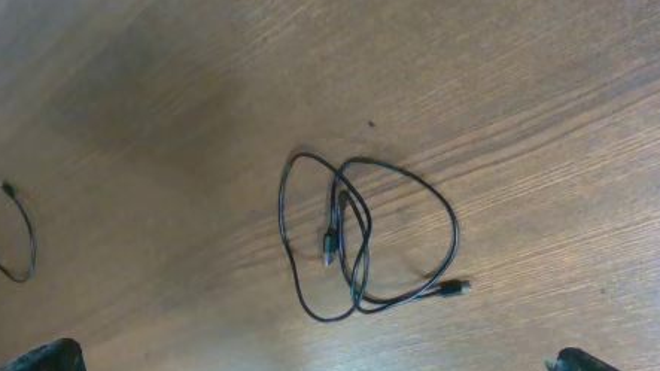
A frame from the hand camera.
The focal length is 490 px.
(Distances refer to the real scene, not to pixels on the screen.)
I want to know how far the spot at pixel column 140, row 237 is from the spot at pixel column 103, row 212.
Around 5.8 centimetres
I want to know how far the spot at pixel column 392, row 188 is from the spot at pixel column 189, row 99.
Around 21.2 centimetres
I want to know how far the spot at pixel column 456, row 52 is from the spot at pixel column 361, row 3.
Around 8.3 centimetres
please estimate depth for the spot at pixel column 361, row 3
Around 37.3 centimetres
